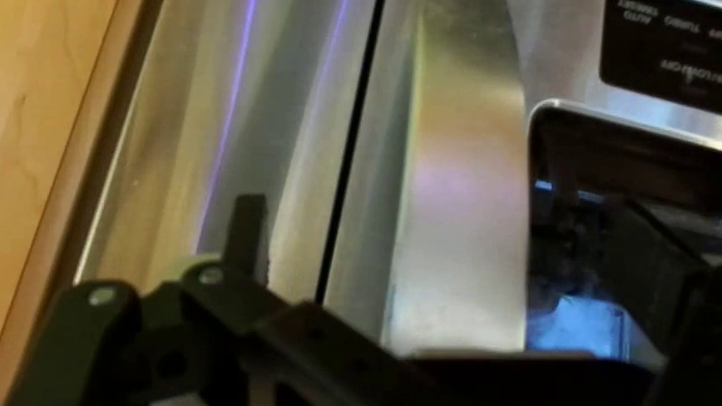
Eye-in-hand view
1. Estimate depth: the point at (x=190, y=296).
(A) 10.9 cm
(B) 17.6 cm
A
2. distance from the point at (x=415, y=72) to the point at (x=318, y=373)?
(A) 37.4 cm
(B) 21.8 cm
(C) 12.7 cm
C
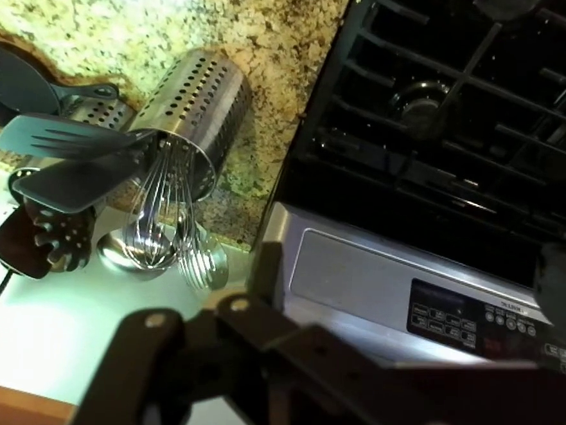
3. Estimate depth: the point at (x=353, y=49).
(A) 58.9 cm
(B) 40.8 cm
A
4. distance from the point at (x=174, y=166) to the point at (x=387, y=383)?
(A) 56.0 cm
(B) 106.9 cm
A
